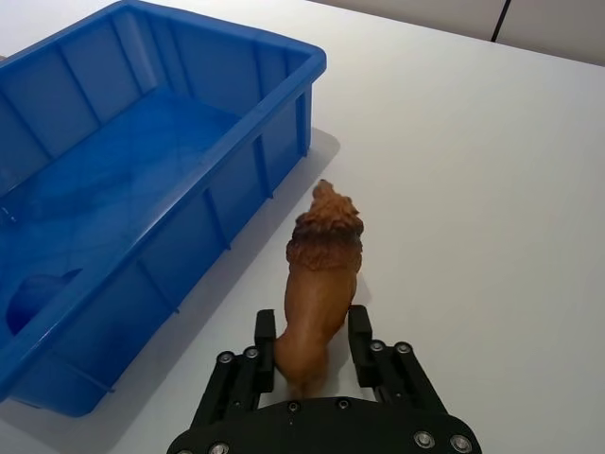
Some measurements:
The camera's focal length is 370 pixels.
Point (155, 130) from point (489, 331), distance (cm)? ~27 centimeters
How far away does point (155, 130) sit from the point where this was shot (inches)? ~12 inches
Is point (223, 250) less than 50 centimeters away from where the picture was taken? yes
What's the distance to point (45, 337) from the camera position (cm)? ~12 centimeters
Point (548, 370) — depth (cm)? ~18 centimeters
